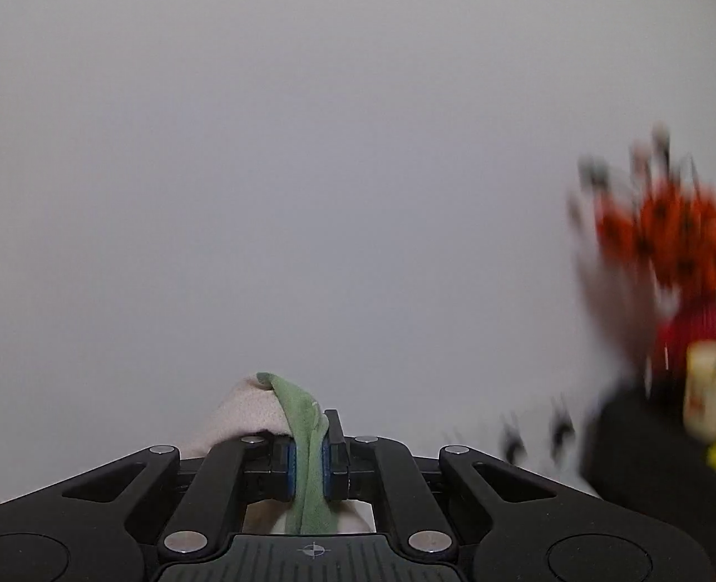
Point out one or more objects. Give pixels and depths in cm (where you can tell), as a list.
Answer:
- plain white wall (273, 156): 44.8 cm
- blurred red-orange flowers (673, 240)

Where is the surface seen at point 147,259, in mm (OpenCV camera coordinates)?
(-245, -40, 444)

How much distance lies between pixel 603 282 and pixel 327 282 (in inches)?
15.96

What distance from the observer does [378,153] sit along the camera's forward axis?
463mm

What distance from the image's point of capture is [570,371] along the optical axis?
1.807ft

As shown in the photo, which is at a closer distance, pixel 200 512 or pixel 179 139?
pixel 200 512

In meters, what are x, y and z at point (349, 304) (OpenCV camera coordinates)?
(-0.010, 0.016, 0.490)

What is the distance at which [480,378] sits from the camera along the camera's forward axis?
1.739ft

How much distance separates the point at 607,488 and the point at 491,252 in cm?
39.7

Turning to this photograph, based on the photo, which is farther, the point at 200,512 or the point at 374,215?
the point at 374,215

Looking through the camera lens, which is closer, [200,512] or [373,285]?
[200,512]

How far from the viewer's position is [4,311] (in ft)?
1.363

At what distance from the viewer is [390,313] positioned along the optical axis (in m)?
0.499

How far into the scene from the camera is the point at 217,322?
0.469 metres

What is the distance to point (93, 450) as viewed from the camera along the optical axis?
0.470 meters

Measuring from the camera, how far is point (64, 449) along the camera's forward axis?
461 mm

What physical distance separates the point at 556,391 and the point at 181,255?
0.541 m

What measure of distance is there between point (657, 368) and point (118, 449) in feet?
2.447
